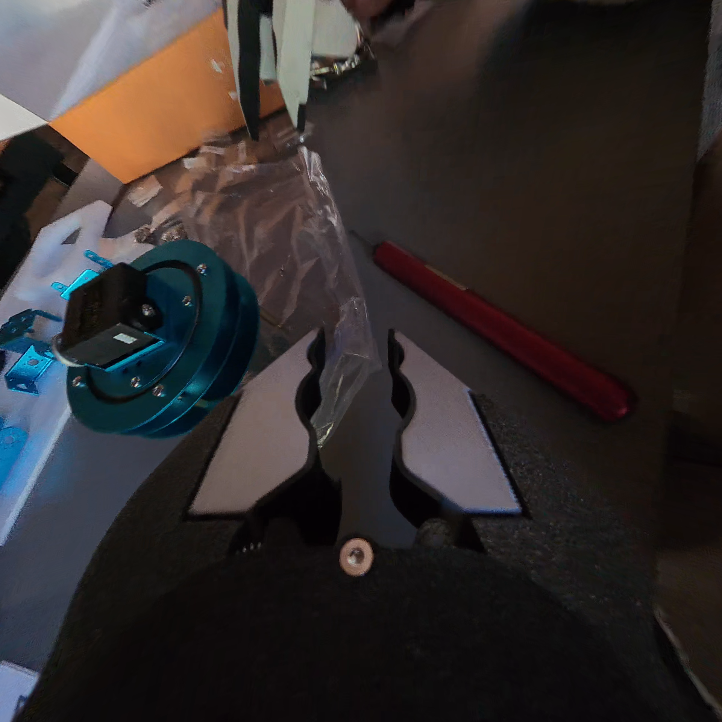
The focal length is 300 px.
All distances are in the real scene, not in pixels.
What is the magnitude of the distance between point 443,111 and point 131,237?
1.176 feet

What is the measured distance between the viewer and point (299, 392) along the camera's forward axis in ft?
0.309

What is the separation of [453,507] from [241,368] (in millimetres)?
142

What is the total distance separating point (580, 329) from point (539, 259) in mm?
50

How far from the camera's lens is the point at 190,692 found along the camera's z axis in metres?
0.038

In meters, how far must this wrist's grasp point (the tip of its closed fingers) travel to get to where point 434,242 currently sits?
0.105

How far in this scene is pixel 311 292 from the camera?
9.30 inches

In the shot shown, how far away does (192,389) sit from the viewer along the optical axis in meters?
0.153

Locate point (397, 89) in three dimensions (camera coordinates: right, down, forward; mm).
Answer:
(34, -255, 284)

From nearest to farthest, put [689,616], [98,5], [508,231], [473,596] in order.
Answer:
[473,596] < [689,616] < [508,231] < [98,5]

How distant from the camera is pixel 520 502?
0.064m

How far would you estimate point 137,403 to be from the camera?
15.4cm

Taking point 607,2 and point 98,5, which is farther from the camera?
point 98,5

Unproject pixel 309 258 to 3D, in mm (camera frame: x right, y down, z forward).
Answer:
(-43, -84, 249)

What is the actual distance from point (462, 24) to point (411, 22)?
61mm

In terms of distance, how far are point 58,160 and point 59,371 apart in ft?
3.497

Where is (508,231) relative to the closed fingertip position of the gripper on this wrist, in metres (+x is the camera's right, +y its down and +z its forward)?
(0.096, -0.070, 0.044)

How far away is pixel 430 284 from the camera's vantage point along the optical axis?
0.186m

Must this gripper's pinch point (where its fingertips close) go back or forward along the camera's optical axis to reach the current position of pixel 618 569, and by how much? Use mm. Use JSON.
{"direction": "back", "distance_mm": 99}

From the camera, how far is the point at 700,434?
134mm

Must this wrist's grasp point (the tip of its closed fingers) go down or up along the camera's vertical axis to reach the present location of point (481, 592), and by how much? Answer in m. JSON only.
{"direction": "down", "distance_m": 0.051}

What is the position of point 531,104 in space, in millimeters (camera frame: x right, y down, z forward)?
(126, -190, 225)

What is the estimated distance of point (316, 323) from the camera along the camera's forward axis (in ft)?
0.738

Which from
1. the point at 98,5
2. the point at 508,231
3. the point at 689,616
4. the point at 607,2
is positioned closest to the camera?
the point at 689,616

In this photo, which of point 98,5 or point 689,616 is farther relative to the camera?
point 98,5

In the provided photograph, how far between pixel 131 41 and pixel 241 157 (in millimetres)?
335
